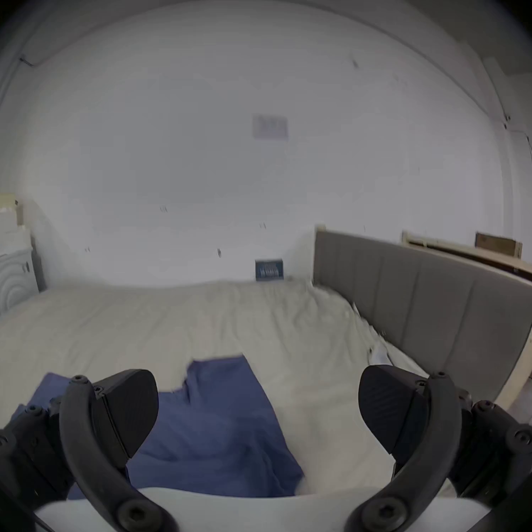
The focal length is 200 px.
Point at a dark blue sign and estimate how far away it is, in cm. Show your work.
Location: (267, 271)
Opposite edges: (255, 270), (283, 269)
Size in pixels = √((283 - 255)² + (270 - 269)²) = 28 px
Physical size ≈ 18.2 cm
Depth = focal length × physical size / size in pixels = 200 × 18.2 / 28 = 130.0 cm
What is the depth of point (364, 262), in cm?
67.0
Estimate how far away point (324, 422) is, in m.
0.322
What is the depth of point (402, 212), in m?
1.329
